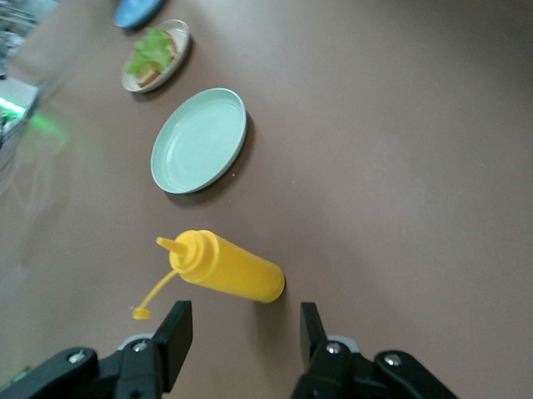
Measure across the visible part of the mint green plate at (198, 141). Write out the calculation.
Actual span ≈ 19.8 cm
Edge pixels: (163, 190), (235, 93)
Span in pixels = √((235 − 163)² + (190 − 93)²) = 121 px
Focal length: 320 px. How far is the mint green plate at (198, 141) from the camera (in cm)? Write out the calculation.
Distance = focal length × actual span ÷ span in pixels = 320 × 19.8 ÷ 121 = 52.4 cm
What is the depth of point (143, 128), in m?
0.68
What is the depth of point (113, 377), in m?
0.10
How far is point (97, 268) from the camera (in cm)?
56.8
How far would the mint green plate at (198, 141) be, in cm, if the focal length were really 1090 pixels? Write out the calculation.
Distance = focal length × actual span ÷ span in pixels = 1090 × 19.8 ÷ 121 = 178.4 cm
